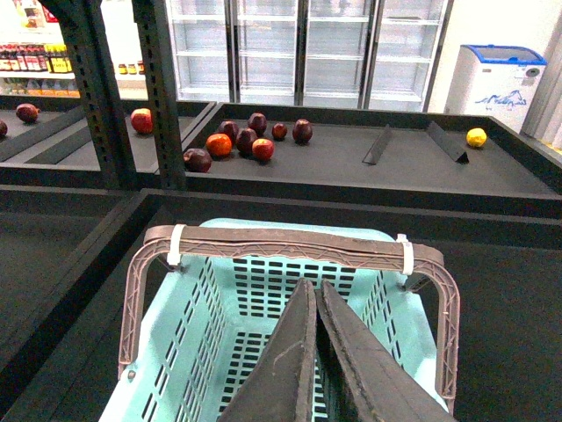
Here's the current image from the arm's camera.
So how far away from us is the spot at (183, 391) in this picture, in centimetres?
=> 40.6
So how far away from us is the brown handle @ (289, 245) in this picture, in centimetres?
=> 30.0
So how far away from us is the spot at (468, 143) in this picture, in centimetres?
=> 138.4
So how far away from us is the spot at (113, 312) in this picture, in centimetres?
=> 60.5
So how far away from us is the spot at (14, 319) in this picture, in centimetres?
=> 60.5
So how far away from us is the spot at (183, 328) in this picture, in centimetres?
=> 41.7
